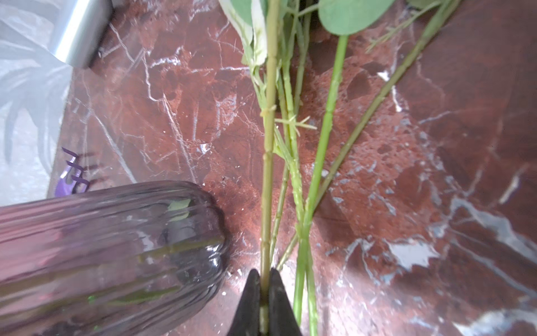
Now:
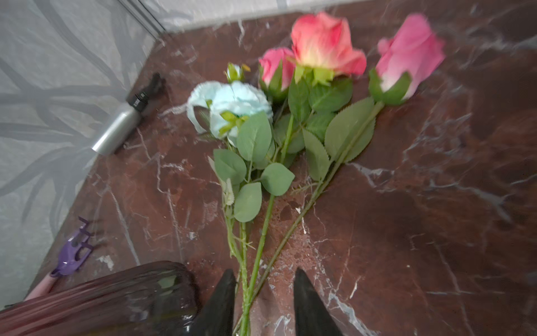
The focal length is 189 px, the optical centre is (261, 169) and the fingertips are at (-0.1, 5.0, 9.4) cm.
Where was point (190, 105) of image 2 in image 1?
out of view
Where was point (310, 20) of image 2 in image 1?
out of view
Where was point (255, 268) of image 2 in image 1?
[317, 168]
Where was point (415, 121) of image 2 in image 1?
out of view
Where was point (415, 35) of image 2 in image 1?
out of view
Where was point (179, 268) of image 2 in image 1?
[192, 187]
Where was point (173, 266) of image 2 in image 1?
[183, 185]
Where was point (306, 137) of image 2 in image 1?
out of view
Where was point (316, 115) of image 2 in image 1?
out of view
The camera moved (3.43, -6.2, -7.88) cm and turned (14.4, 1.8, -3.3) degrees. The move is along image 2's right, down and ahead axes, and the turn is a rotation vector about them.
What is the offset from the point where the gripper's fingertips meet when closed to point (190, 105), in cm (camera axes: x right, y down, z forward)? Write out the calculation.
In image 1: out of view, so can't triangulate
Estimated depth ≈ 25.0 cm
Right of the camera ≈ -9.4 cm
Down from the camera ≈ -7.9 cm
Offset = (right, down, depth) - fingertips = (-9.4, -7.9, 25.0) - (-0.1, 5.0, 9.4) = (-9.3, -12.9, 15.6) cm
Would closing now pinch that exact spot? no
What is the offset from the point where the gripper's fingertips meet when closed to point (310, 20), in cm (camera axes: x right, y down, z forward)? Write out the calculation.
In image 1: out of view, so can't triangulate
Estimated depth ≈ 20.8 cm
Right of the camera ≈ 5.5 cm
Down from the camera ≈ -15.3 cm
Offset = (right, down, depth) - fingertips = (5.5, -15.3, 20.8) - (-0.1, 5.0, 9.4) = (5.6, -20.3, 11.4) cm
Would closing now pinch that exact spot? no
